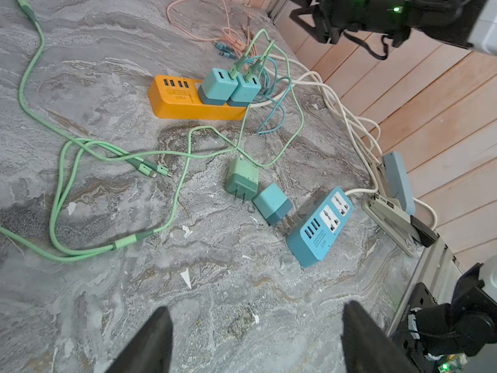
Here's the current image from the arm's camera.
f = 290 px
Side offset from my fingertips to the teal adapter at pixel (272, 202) (centimeters)? Return JSON. Use signs: + is right.

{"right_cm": 1.9}

Where's the orange power strip relative to the claw, left or right? Return JSON.

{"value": "left"}

